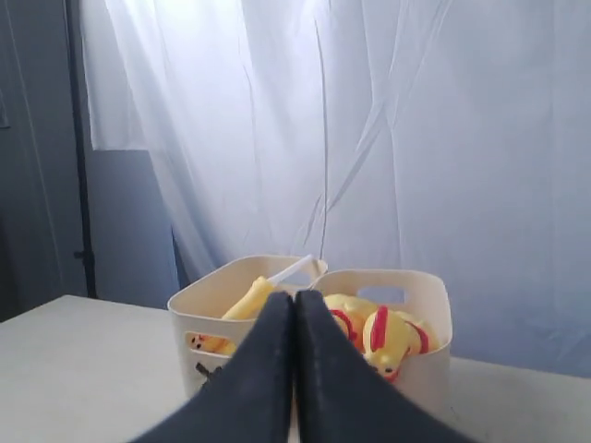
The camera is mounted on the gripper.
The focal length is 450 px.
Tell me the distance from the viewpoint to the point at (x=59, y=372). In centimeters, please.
76.1 centimeters
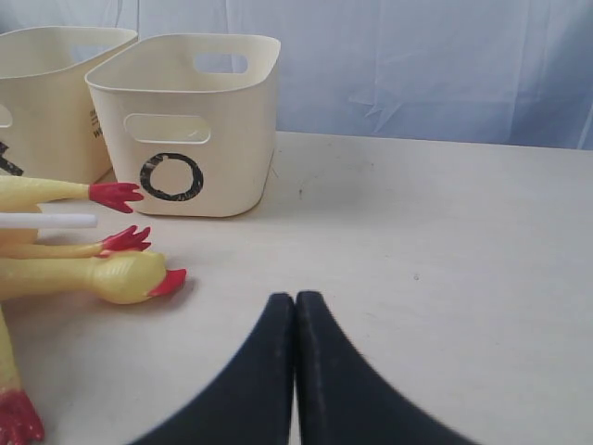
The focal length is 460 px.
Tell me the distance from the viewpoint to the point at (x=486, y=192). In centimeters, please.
54.2 centimeters
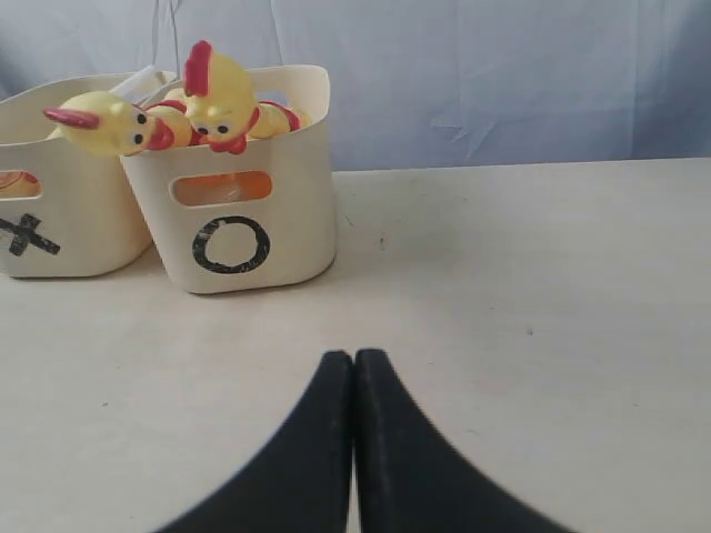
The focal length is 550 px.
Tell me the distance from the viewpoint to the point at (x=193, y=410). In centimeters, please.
37.8 centimeters
